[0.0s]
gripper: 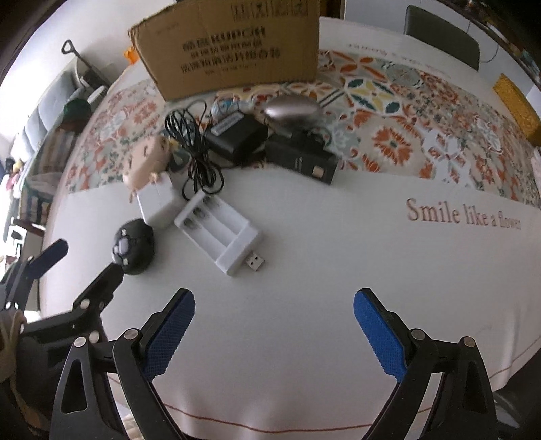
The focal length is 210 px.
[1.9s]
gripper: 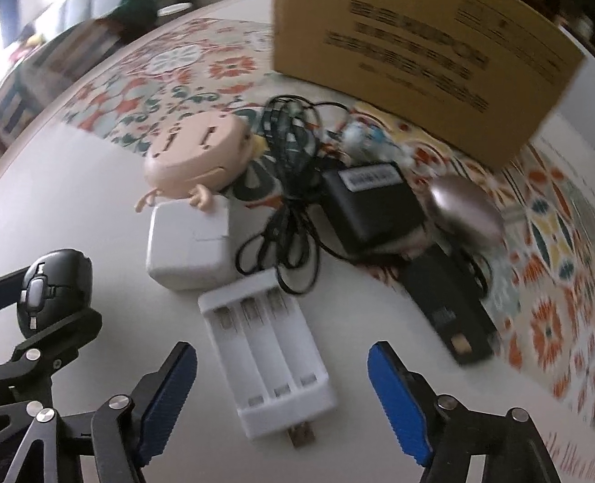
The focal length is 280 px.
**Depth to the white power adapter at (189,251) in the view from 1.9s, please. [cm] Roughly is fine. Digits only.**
12

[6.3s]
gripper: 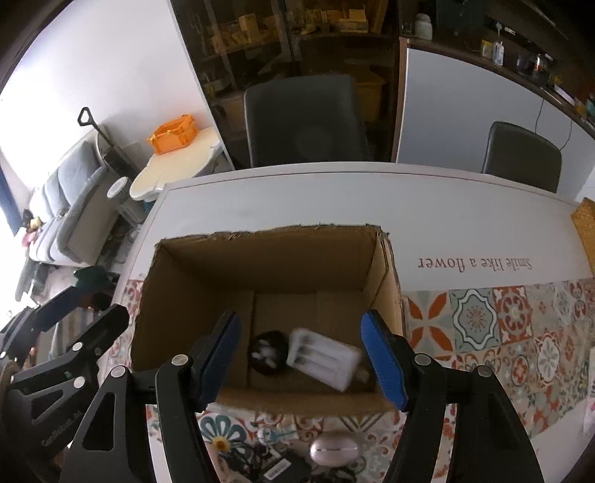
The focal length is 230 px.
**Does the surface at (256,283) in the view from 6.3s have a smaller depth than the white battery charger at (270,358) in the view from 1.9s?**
No.

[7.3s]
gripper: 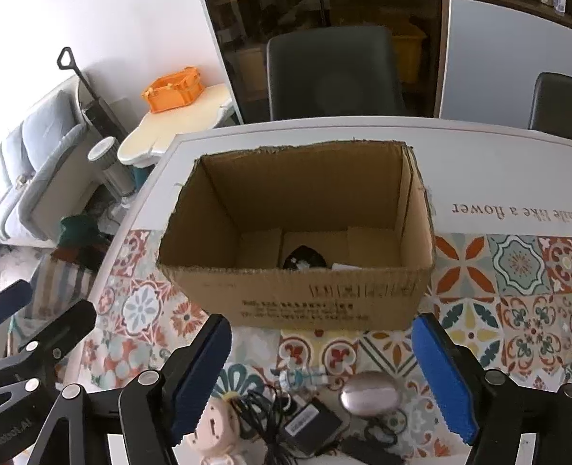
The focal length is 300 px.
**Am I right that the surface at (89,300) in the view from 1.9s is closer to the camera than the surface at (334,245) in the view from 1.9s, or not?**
Yes.

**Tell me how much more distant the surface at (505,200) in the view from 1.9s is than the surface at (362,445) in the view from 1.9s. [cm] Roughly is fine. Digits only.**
8

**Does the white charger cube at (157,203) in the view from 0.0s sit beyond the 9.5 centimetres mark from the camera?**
Yes.

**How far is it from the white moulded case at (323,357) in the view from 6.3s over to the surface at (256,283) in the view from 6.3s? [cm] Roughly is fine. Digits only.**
13

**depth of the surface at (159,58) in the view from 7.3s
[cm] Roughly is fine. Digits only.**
137

